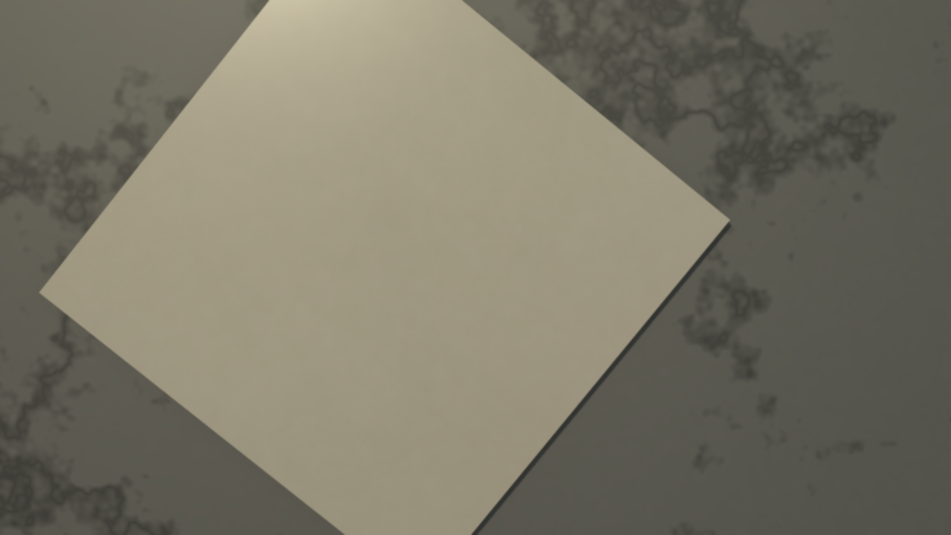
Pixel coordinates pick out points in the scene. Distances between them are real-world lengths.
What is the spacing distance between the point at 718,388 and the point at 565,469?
1.53 inches

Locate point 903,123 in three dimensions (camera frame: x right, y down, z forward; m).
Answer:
(0.095, -0.032, 0.274)

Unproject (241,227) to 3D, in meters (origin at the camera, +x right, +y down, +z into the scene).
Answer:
(-0.052, -0.009, 0.272)

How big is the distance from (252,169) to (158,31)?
37mm

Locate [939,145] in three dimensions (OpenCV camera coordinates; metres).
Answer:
(0.104, -0.027, 0.274)

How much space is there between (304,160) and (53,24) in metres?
0.064

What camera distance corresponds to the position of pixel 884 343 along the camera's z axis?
0.909ft

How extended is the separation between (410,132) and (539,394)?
65 mm

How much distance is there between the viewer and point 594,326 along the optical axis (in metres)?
0.273

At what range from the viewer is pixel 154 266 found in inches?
10.72

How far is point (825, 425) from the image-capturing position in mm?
278

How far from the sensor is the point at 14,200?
27.5 cm

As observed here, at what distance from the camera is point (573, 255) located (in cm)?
27.2

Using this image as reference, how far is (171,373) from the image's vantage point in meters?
0.274

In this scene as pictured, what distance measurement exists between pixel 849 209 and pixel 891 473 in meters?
0.061

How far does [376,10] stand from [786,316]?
11.4 centimetres

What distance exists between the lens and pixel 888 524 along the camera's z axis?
11.01 inches

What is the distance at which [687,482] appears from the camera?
279 millimetres
